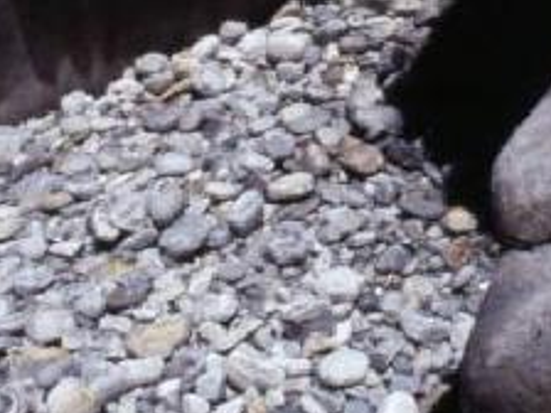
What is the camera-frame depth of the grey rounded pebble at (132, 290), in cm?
172.6
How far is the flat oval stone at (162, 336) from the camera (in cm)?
166.0
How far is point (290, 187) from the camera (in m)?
1.880
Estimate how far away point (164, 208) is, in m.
1.837
